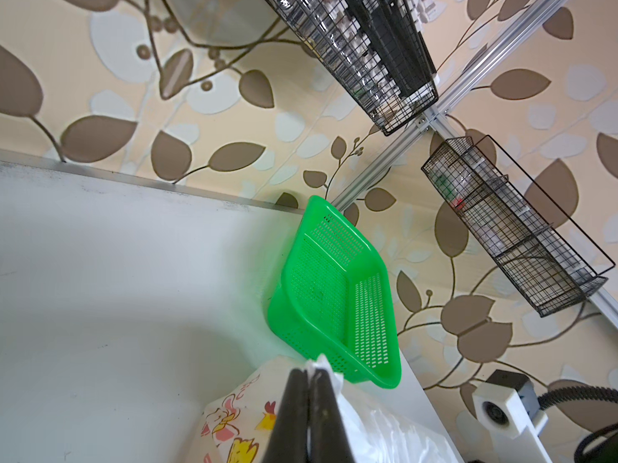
> Need depth of the surface at 113,274 from the camera. Give it in inches. Number only.
13.4
> Find the distance between the surface at 541,148 and the camera. Give it in inches. Number only.
24.7
> 14 in — is the surface at 449,273 closer than that to the camera?
no
> Taking the surface at 32,102 as the closer one, how much farther is the surface at 505,112 in inches? Number only.
13.6
> Find the distance between the surface at 113,274 and the surface at 541,148. Give it in inches. Number only.
33.4
> How far back from the lens is the surface at 479,356 in inches? Number only.
26.8
> Can you measure the surface at 32,102 to the surface at 479,356 in inches? Number only.
36.4
> For this image, determine the depth of the surface at 389,6. Give it in inches. Number only.
10.4
